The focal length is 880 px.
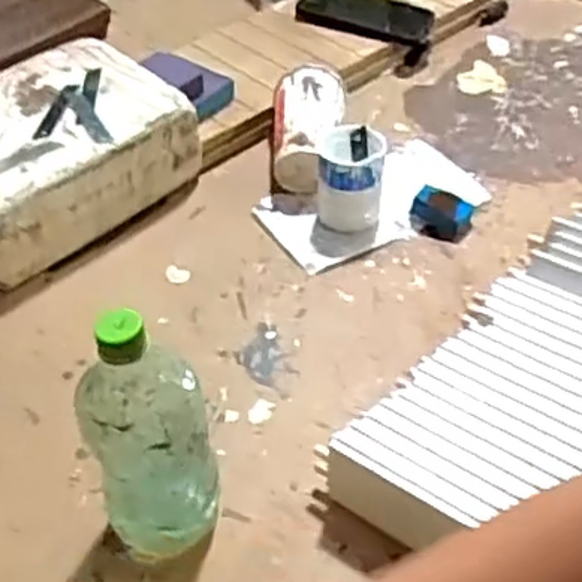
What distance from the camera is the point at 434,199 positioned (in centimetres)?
93.3

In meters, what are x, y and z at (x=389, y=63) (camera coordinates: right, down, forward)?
(0.129, -0.297, 1.174)

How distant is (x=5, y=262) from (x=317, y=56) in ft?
1.713

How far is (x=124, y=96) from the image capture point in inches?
36.28

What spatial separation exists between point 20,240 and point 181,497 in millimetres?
341

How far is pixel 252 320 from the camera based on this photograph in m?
0.821

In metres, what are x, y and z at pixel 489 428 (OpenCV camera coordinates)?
(0.142, 0.098, 0.638)

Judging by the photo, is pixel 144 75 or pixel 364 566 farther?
pixel 144 75

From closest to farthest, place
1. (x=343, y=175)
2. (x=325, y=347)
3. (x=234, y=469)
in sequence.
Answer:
(x=234, y=469) < (x=325, y=347) < (x=343, y=175)

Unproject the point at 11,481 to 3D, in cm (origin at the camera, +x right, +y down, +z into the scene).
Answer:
(-22.5, 15.3, 69.7)

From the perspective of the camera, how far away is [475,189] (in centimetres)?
98.6

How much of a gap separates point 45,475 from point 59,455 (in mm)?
21

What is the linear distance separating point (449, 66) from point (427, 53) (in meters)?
0.037

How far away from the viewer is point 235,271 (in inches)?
34.50

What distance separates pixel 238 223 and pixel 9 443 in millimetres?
355

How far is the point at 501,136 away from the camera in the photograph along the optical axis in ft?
3.492

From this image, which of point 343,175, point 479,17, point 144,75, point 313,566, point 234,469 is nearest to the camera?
point 313,566

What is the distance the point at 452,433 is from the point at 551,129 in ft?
1.795

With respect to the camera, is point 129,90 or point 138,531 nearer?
point 138,531

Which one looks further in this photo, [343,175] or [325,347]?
[343,175]

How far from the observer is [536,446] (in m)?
0.627

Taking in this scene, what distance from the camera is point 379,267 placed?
882 millimetres

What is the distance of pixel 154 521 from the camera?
612 mm
